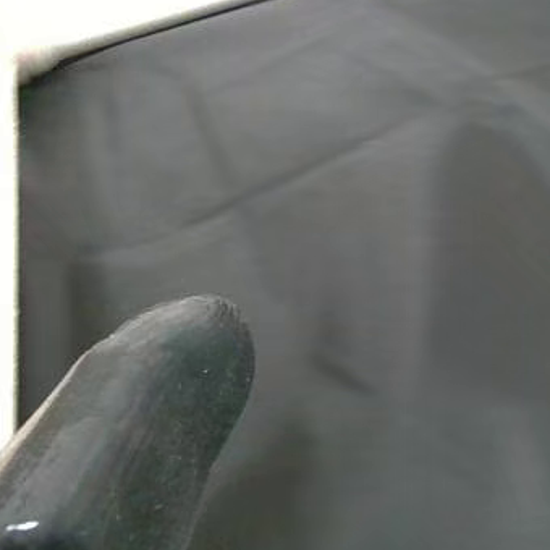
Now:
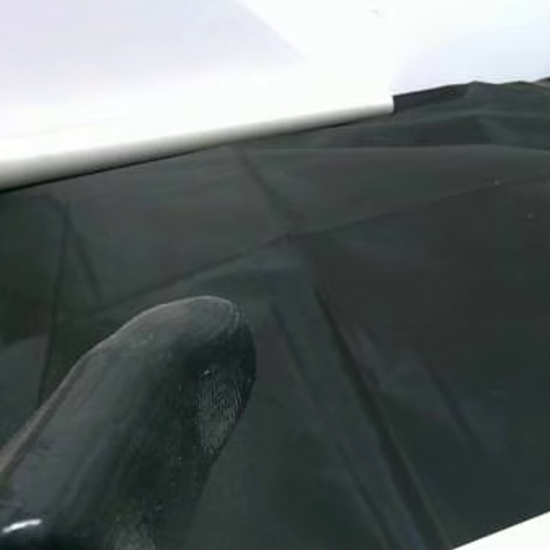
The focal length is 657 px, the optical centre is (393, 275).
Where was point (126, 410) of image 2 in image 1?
on the gripper
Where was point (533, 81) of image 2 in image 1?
out of view
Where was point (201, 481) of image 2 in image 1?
on the gripper
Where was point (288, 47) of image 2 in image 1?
out of view
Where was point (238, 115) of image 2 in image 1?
out of view
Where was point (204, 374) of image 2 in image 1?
on the gripper
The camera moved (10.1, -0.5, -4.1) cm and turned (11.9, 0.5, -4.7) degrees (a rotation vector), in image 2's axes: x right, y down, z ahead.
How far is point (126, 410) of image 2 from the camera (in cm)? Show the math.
Match in image 1: it moves with the camera, so can't triangulate
Estimated depth ≈ 6.5 cm
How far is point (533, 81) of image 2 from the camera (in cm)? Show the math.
Match in image 1: out of view, so can't triangulate
Estimated depth ≈ 70.5 cm
